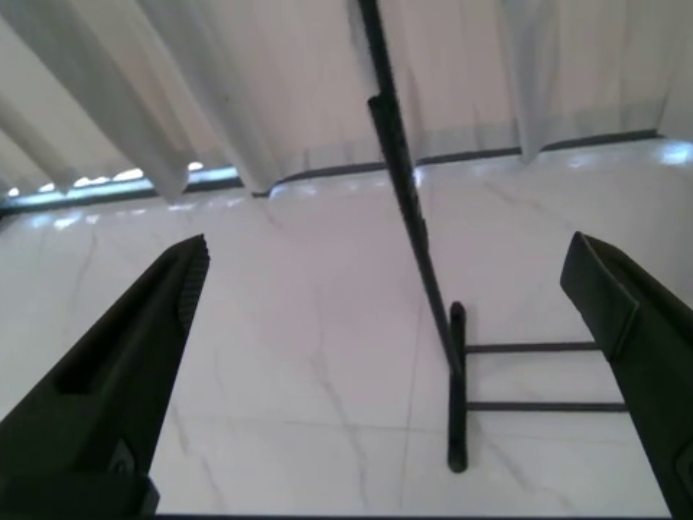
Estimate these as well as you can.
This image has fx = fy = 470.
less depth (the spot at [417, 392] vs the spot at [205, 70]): spot at [417, 392]
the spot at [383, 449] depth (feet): 3
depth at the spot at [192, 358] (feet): 4
